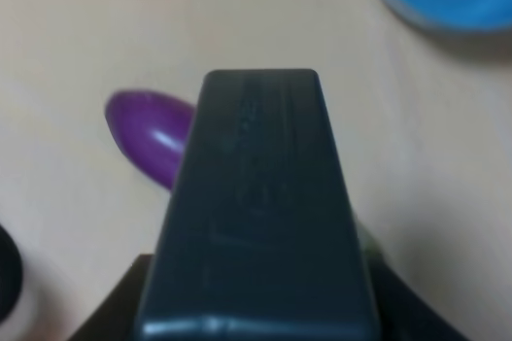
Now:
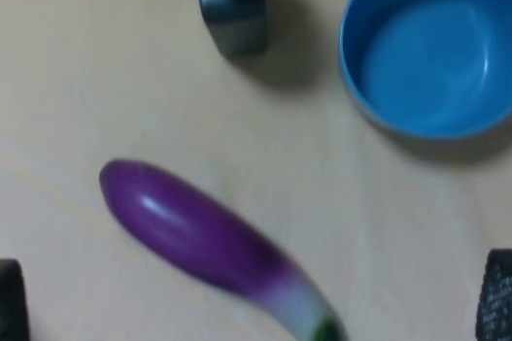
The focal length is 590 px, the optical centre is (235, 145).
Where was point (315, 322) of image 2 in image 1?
hidden
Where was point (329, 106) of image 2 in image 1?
[354, 8]
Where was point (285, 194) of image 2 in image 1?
hidden
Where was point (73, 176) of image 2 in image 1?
[77, 115]
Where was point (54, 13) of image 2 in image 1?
out of view
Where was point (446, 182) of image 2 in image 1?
[493, 81]
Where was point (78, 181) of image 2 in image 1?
[83, 120]
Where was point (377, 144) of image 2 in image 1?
[411, 46]
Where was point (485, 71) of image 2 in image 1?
out of view
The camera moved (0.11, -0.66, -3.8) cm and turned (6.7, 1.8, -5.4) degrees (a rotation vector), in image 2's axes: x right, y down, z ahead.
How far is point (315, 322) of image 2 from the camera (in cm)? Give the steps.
Same point in image 1: hidden, so can't triangulate
Estimated depth ≈ 36.1 cm
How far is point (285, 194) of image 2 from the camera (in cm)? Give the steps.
Same point in image 1: hidden, so can't triangulate
Estimated depth ≈ 39.1 cm
